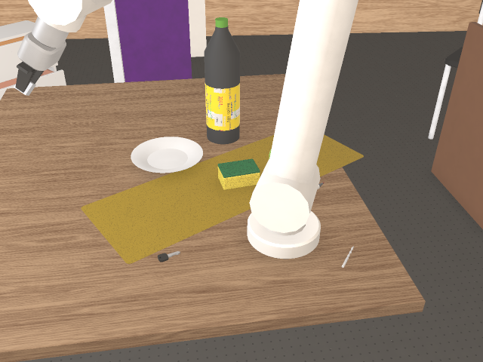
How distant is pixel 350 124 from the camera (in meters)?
2.949

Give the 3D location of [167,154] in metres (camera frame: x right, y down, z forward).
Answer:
(-0.186, -0.065, 1.248)

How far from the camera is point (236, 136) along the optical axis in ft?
4.303

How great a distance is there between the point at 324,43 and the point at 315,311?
1.415 feet

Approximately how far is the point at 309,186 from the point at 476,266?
1356 millimetres

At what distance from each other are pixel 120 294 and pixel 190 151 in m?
0.485

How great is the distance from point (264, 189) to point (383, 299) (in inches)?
10.94

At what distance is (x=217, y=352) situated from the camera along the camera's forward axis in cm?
160.2

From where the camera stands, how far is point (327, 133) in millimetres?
2852

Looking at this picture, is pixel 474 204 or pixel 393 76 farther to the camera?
pixel 393 76

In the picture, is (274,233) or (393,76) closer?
(274,233)

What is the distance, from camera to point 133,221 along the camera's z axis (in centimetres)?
103.0

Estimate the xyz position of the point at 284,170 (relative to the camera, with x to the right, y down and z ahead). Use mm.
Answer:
(75, -18, 863)

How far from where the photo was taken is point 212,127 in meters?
1.286

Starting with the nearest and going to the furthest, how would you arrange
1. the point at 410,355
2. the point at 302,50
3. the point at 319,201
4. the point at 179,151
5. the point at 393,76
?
1. the point at 302,50
2. the point at 319,201
3. the point at 179,151
4. the point at 410,355
5. the point at 393,76

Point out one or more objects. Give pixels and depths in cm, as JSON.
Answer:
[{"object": "bottle", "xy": [222, 85], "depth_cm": 121.4}, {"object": "sponge", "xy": [238, 173], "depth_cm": 111.3}]

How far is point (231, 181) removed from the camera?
3.667 feet

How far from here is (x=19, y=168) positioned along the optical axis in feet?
3.929
